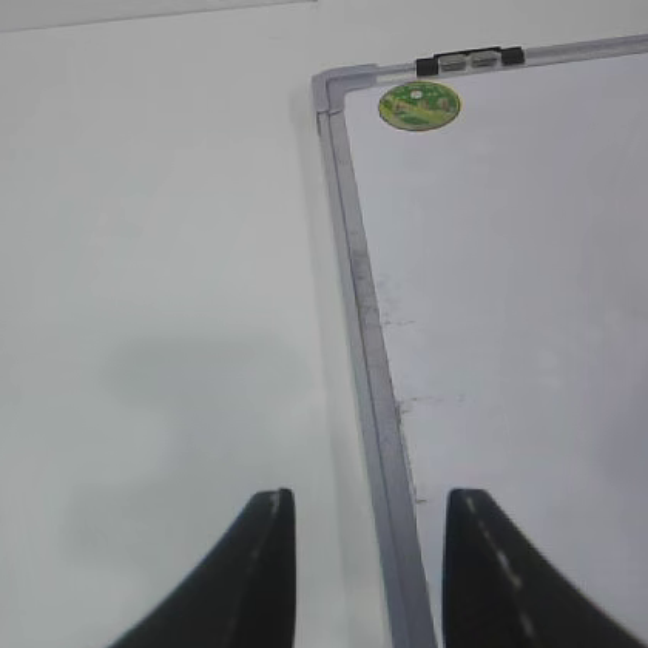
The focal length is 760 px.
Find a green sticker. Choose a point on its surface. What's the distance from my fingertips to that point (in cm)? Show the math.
Where the fingertips would meet: pixel (372, 568), depth ≈ 12.0 cm
Green sticker: pixel (414, 107), depth ≈ 51.3 cm
Ahead = object depth − fingertip depth = 51.3 − 12.0 = 39.3 cm
Right of the fingertips ≈ 3.7 cm
Down from the fingertips ≈ -19.5 cm
Distance = √(ahead² + right² + down²) = √(39.3² + 3.7² + (-19.5)²) = 44.0 cm
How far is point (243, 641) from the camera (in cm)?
7.8
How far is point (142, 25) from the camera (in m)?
0.602
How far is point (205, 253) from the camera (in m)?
0.440
